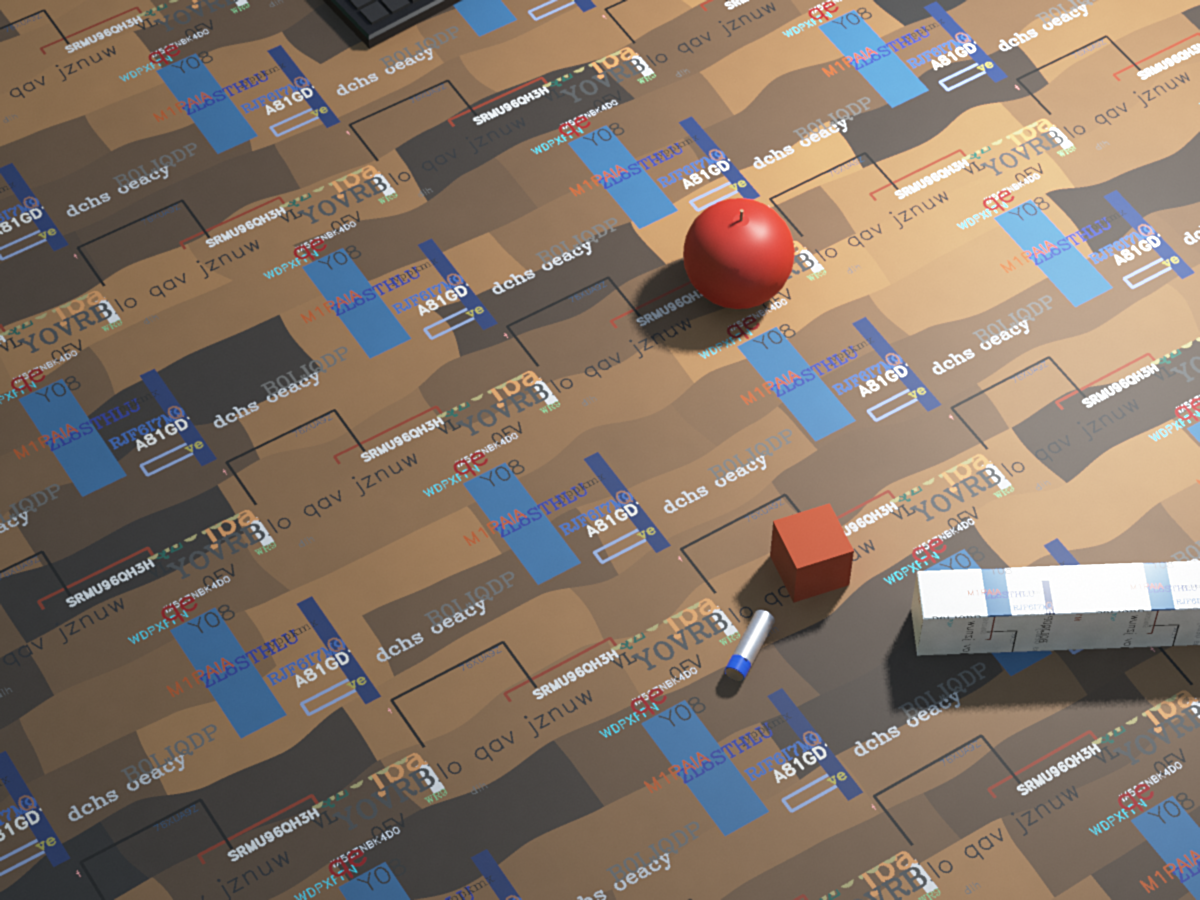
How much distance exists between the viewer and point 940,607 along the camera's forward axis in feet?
6.739

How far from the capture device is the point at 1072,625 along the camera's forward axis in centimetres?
206.5

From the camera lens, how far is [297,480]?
2164mm

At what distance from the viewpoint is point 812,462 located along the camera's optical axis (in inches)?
85.71

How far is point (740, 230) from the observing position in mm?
2205

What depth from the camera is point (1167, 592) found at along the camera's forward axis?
2.063 meters

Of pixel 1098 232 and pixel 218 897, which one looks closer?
pixel 218 897

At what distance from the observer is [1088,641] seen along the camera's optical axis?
208.1cm

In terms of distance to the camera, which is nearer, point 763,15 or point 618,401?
point 618,401

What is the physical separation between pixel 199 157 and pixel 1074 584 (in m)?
0.728

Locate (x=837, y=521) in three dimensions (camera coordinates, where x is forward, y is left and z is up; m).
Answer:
(2.098, -0.157, -0.047)

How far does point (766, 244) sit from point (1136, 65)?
1.244 feet

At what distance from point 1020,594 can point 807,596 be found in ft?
0.471

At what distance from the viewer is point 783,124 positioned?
92.94 inches

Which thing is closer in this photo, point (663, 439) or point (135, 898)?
point (135, 898)

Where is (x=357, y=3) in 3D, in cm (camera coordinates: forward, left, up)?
(240.6, 18.4, 33.9)

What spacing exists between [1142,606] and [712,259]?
0.390 m
